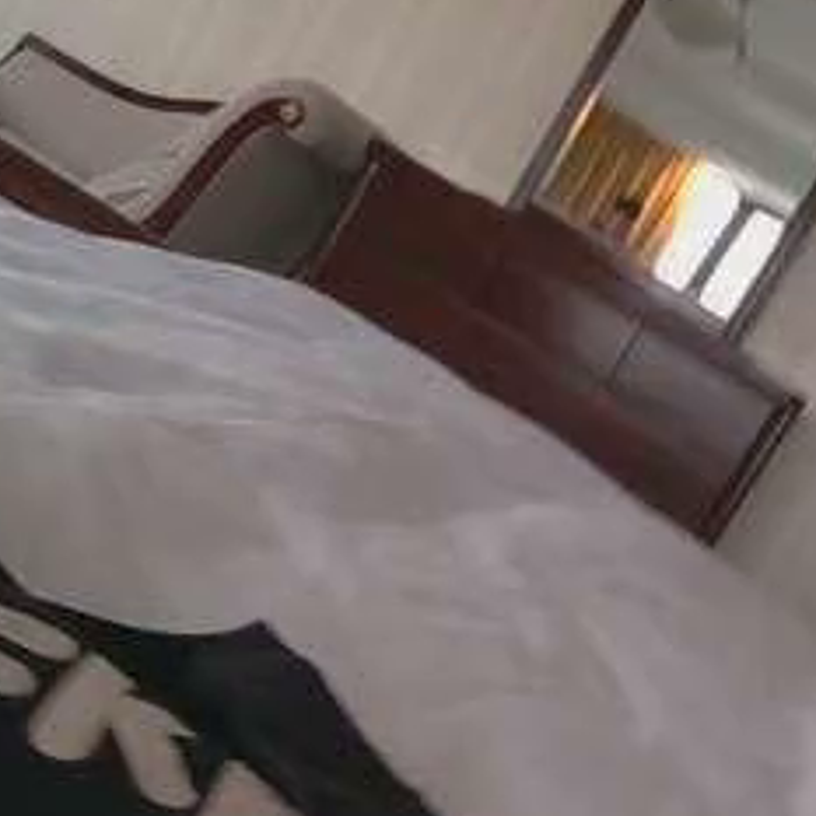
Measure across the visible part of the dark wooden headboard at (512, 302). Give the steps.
True span: about 112.2 cm
Edges: (354, 198), (761, 465)
Span in pixels = sqrt((761 - 354)^2 + (465 - 198)^2) = 487 px
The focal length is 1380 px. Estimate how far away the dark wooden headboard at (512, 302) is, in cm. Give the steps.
Depth = focal length * true span / span in pixels = 1380 * 112.2 / 487 = 317.9 cm
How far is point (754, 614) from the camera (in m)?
1.265
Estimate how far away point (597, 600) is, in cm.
91.0
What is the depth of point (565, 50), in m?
3.504
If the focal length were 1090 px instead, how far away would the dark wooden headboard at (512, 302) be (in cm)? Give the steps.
Depth = focal length * true span / span in pixels = 1090 * 112.2 / 487 = 251.1 cm
